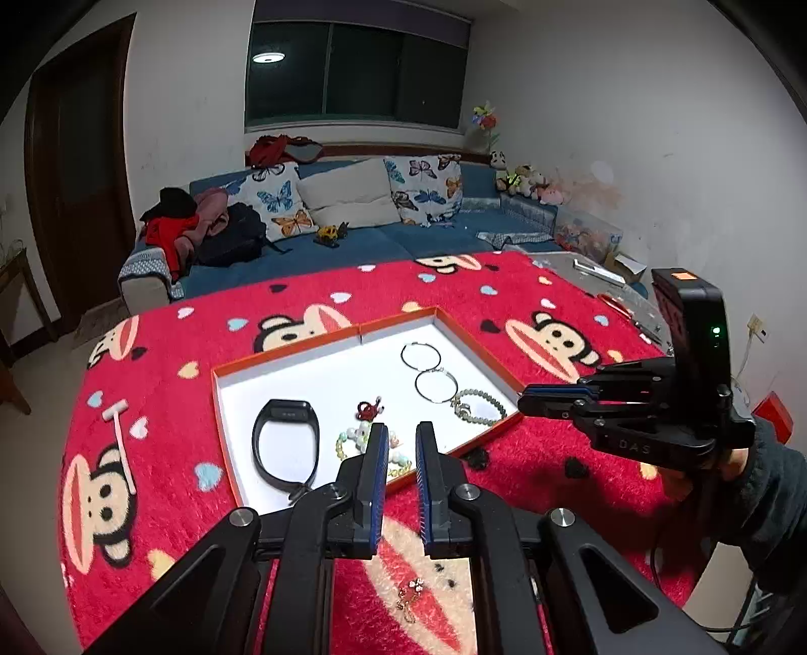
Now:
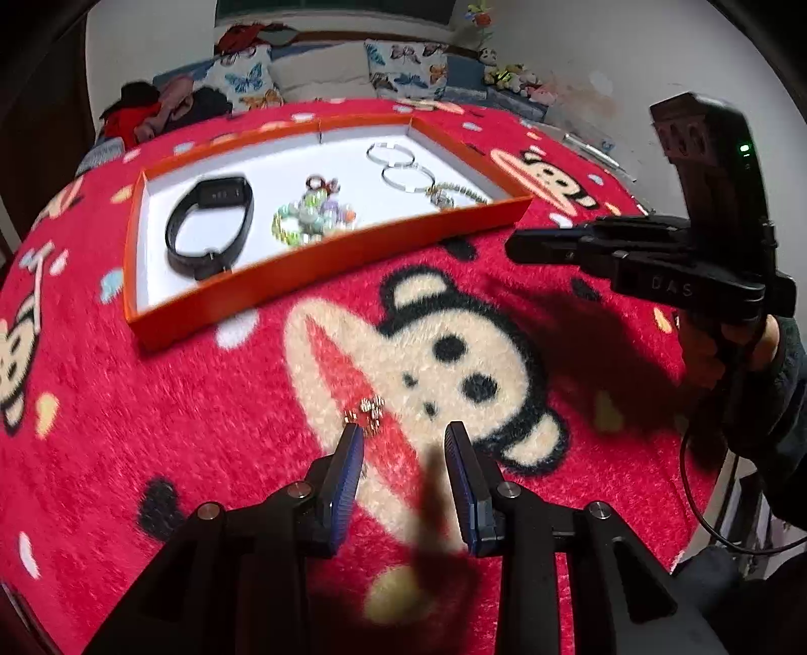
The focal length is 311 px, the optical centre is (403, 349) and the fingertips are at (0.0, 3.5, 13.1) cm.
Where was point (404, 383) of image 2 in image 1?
[436, 569]
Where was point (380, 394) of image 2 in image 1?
[421, 576]
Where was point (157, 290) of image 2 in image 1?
[253, 496]
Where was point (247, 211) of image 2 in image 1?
[316, 437]
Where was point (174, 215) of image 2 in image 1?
[255, 431]
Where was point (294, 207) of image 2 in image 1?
[351, 432]
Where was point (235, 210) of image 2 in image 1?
[302, 427]
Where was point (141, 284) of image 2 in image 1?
[241, 491]
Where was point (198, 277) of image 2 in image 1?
[291, 498]
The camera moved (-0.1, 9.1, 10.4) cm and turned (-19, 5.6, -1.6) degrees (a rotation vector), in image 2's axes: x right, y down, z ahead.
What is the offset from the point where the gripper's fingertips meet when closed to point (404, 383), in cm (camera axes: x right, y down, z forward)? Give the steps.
In image 1: (436, 569)
Lens distortion: too large to triangulate
Depth ~ 16.8 cm
Right of the camera = (x - centre x) * depth / focal length = (404 - 403) * 16.8 / 311 = 0.1 cm
Down from the camera = (y - centre y) * depth / focal length = (383 - 349) * 16.8 / 311 = 1.8 cm
Offset = (right, down, depth) - fingertips = (0.1, 1.8, 16.8) - (0.0, 3.5, 13.1) = (0.1, -1.7, 3.7) cm
If I closed now, would that point be between the fingertips? no
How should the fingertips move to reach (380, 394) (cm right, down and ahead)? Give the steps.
In image 1: (421, 576)
Lens distortion: too large to triangulate
Depth ~ 16.2 cm
Right of the camera = (x - centre x) * depth / focal length = (380 - 403) * 16.2 / 311 = -1.2 cm
Down from the camera = (y - centre y) * depth / focal length = (394 - 349) * 16.2 / 311 = 2.3 cm
Offset = (right, down, depth) - fingertips = (-1.2, 2.3, 16.2) - (0.0, 3.5, 13.1) = (-1.2, -1.2, 3.1) cm
If I closed now, would that point be between the fingertips? no
